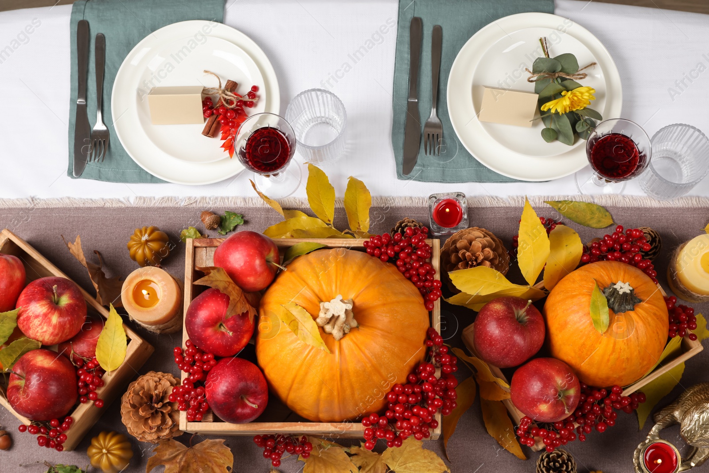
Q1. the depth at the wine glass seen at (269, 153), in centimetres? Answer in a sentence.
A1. The camera is separated from the wine glass seen at (269, 153) by 85.0 centimetres.

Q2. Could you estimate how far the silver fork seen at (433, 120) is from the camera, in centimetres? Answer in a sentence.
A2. In this image, the depth of the silver fork seen at (433, 120) is roughly 90.5 centimetres.

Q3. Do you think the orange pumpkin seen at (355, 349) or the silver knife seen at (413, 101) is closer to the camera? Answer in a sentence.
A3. For the orange pumpkin seen at (355, 349) versus the silver knife seen at (413, 101), closer to the camera is the orange pumpkin.

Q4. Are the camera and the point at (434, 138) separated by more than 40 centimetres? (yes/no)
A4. yes

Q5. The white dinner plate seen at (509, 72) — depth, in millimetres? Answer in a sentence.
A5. The camera is separated from the white dinner plate seen at (509, 72) by 899 millimetres.

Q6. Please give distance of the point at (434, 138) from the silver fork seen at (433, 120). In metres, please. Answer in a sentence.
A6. The real-world distance between the point at (434, 138) and the silver fork seen at (433, 120) is approximately 0.030 metres.

